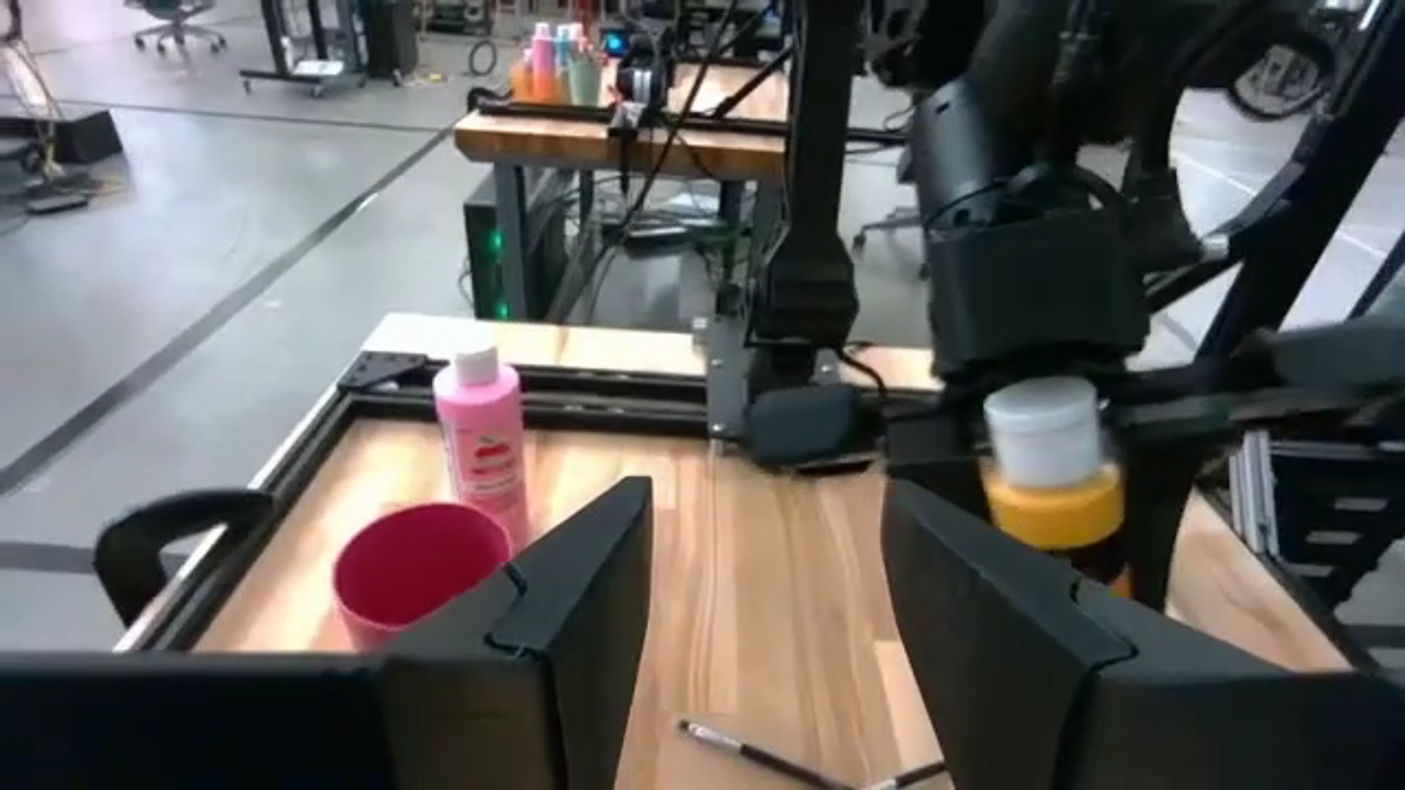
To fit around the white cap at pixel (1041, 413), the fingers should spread three centimetres.
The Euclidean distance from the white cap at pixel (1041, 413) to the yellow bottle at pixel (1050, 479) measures two centimetres.
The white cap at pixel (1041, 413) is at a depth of nineteen centimetres.
